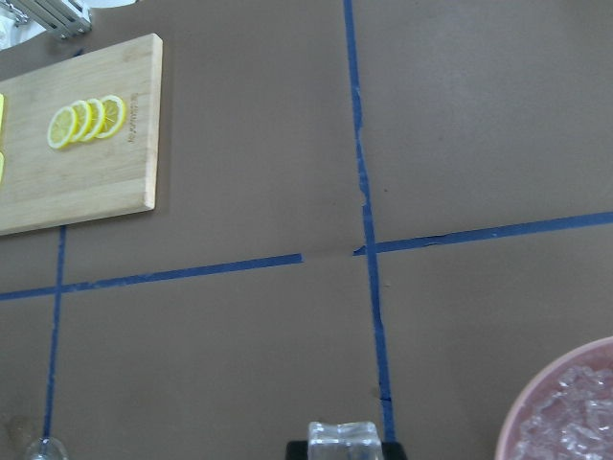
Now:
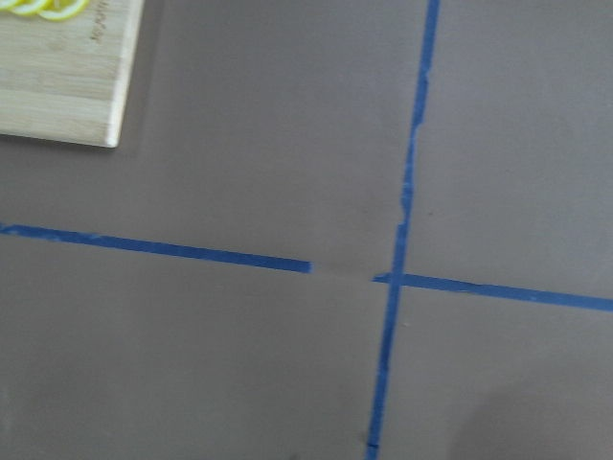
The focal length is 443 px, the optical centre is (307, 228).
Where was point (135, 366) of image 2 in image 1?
[186, 368]
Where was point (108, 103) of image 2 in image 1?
[143, 178]
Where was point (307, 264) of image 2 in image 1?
[299, 255]
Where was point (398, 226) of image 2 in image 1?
[363, 207]
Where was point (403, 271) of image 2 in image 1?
[375, 241]
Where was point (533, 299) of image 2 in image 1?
[494, 235]
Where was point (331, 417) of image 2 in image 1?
[343, 379]
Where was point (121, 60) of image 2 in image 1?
[148, 149]
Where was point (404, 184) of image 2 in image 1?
[359, 174]
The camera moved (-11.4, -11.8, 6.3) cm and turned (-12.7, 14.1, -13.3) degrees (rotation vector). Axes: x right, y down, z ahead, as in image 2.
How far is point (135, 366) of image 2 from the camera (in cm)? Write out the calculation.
Same point in image 1: (186, 368)
Lens distortion: small
Corrected for the turn = (186, 368) rotated by (12.7, -14.1, 13.3) degrees = (45, 229)
Parallax in y = 229 - 366 = -137 px
Pixels from centre = 229 - 228 = 1 px
Depth = (focal length * move down - pixels from centre * move ahead) / parallax = (443 * (-11.8) - 1 * 6.3) / (-137) = (-5227.4 - 6.3) / (-137) = -5233.7 / (-137) = 38.2 cm
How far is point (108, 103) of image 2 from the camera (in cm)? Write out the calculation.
Same point in image 1: (143, 178)
Lens distortion: small
Corrected for the turn = (143, 178) rotated by (12.7, -14.1, 13.3) degrees = (20, 0)
Parallax in y = 0 - 103 = -103 px
Pixels from centre = 0 - 228 = -228 px
Depth = (focal length * move down - pixels from centre * move ahead) / parallax = (443 * (-11.8) - (-228) * 6.3) / (-103) = (-5227.4 - (-1436.4)) / (-103) = -3791 / (-103) = 36.8 cm
